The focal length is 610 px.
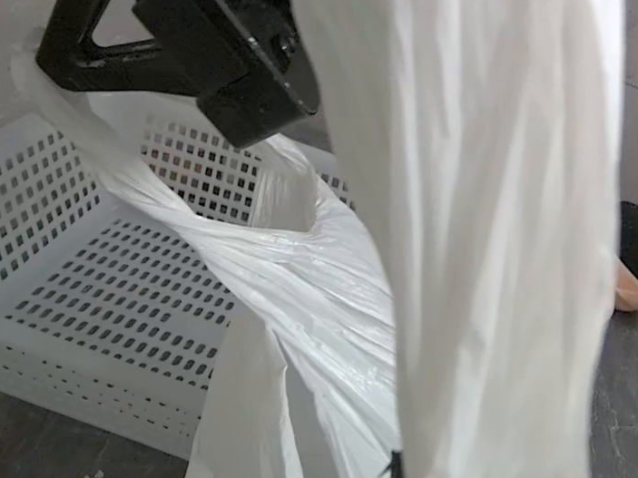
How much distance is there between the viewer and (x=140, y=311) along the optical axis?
536 mm

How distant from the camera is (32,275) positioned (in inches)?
21.54

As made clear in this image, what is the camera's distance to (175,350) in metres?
0.51

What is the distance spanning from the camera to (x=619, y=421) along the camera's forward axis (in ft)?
1.68

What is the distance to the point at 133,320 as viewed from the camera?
1.724 ft

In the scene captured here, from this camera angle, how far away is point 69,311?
0.52 m

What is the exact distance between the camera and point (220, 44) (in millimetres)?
157

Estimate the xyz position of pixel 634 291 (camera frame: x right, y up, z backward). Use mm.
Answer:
(322, -51, -583)

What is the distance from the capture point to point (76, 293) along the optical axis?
0.54m

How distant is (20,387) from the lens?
1.485 ft

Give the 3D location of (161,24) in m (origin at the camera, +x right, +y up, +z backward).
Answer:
(-0.038, 0.051, -0.157)
